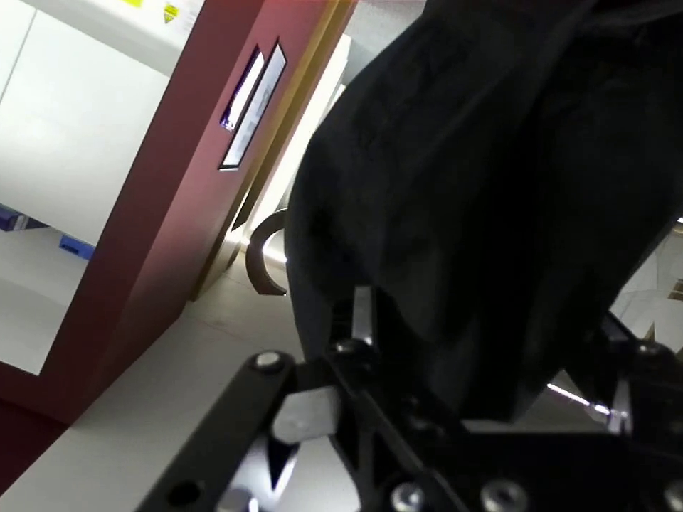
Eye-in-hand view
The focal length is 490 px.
Question: How much distance separates the camera from the point at (260,86) (m)? Just the number.
Answer: 2.19

Question: Between the point at (85,220) and the point at (252,346), how far is it (m)? Just the number.
Answer: 1.46

Question: How far is the point at (193,280) located from the point at (167,145) (m)? Just the number.
Answer: 1.42

